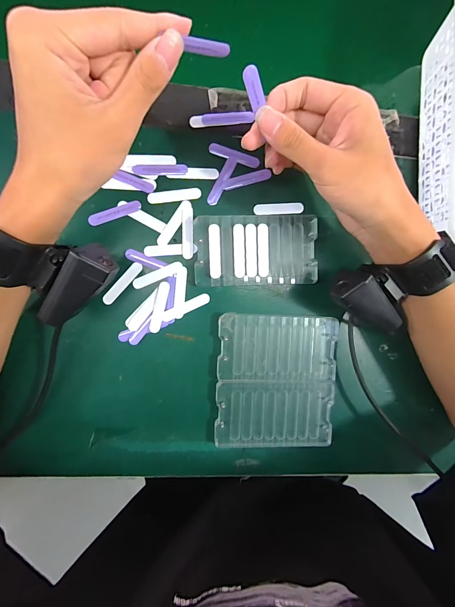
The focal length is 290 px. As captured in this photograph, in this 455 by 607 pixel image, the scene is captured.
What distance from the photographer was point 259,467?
1.031ft

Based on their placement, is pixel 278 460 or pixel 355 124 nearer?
pixel 355 124

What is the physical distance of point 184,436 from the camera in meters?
0.305

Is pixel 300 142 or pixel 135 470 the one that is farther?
pixel 135 470

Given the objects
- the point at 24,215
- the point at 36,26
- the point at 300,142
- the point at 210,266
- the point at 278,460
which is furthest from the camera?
the point at 278,460

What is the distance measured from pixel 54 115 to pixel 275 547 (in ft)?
1.255

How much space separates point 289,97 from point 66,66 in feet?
0.483

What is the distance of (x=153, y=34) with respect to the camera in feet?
0.553

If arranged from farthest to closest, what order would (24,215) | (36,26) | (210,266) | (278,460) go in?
1. (278,460)
2. (210,266)
3. (24,215)
4. (36,26)

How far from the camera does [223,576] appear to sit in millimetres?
247

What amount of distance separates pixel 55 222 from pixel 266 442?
27.4cm

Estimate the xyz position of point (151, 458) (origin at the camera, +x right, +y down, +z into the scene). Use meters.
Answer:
(-0.078, 0.158, 0.301)

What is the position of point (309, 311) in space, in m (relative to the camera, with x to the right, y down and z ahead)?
(0.088, 0.009, 0.313)

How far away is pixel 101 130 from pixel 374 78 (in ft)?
1.090

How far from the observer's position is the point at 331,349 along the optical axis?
31.1cm

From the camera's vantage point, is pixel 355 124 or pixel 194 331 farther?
pixel 194 331

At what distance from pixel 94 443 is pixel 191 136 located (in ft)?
1.048

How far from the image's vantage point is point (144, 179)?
28.2cm

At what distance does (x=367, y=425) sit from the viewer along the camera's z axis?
327 millimetres

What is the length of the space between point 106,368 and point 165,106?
0.262 meters

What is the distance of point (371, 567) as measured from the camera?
0.234 meters

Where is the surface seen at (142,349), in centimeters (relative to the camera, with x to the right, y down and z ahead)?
(-8.5, 4.6, 29.3)

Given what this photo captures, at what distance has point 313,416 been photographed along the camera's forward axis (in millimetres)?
309
